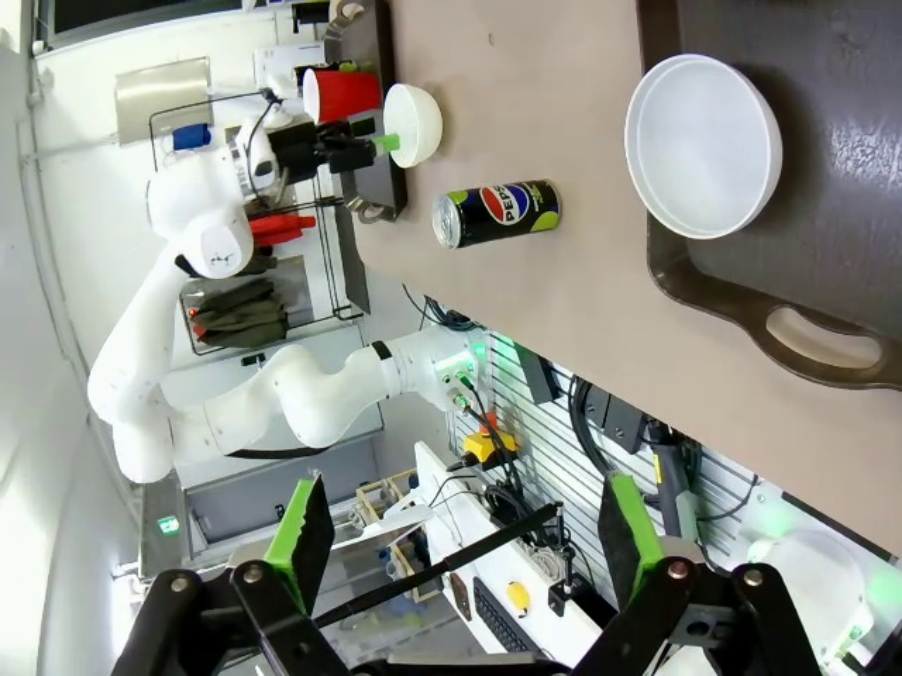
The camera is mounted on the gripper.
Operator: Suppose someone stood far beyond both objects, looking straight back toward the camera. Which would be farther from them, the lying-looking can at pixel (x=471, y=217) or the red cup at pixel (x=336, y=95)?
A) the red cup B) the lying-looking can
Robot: B) the lying-looking can
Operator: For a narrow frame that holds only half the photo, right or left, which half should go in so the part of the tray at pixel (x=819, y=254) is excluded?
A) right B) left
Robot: B) left
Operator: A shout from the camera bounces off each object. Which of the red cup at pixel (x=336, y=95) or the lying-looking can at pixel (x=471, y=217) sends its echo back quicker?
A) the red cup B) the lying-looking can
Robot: B) the lying-looking can
